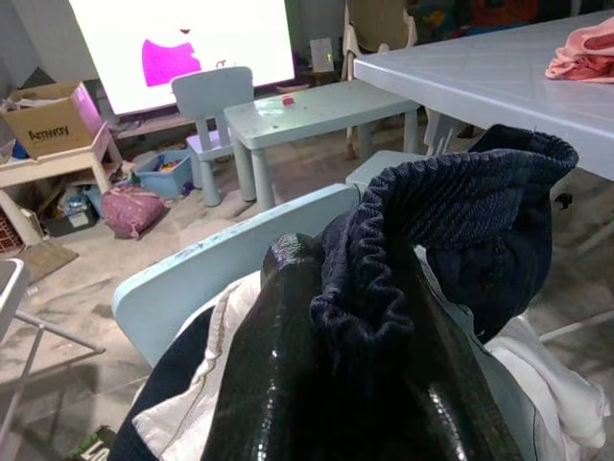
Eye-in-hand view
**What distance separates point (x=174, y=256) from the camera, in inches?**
18.3 in

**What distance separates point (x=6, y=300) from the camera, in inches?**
32.0 in

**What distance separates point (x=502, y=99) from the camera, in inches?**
19.7 in

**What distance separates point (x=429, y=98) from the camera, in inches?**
26.0 in

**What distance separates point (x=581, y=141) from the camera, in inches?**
15.7 in

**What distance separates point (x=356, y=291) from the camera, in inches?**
2.5 in

